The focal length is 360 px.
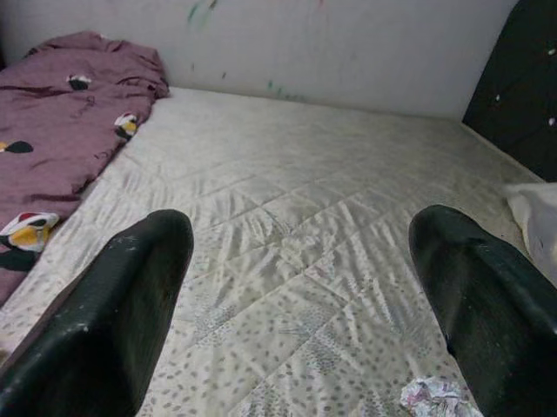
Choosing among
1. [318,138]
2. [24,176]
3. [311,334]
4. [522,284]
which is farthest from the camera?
[318,138]

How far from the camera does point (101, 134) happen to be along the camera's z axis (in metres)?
0.86

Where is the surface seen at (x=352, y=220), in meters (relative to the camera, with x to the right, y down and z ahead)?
(0.151, 0.023, 0.750)

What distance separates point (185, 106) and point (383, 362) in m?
0.98

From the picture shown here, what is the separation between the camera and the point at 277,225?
27.49 inches

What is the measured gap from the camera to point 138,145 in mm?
890

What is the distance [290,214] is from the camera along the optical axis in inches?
28.98

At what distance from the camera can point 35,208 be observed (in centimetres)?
59.7

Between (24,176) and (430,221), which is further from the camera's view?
(24,176)

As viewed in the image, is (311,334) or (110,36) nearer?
(311,334)

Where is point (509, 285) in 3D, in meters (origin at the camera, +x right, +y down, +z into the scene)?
(0.041, 0.014, 0.063)

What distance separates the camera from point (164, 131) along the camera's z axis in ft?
3.19

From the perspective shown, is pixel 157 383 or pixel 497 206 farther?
pixel 497 206

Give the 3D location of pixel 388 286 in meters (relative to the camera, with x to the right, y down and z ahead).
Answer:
(0.183, 0.130, 0.598)

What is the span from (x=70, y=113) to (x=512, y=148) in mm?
1371

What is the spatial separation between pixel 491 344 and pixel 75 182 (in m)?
0.76

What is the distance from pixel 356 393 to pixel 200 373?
192mm

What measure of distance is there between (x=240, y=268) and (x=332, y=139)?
64.9 centimetres

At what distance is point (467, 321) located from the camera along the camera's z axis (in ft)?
0.24

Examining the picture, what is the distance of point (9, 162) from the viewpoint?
711mm

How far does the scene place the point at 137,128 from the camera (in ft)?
3.17

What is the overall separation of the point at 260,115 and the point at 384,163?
0.45 metres

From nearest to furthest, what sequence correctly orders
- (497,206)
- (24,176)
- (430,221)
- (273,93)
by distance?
(430,221) → (24,176) → (497,206) → (273,93)
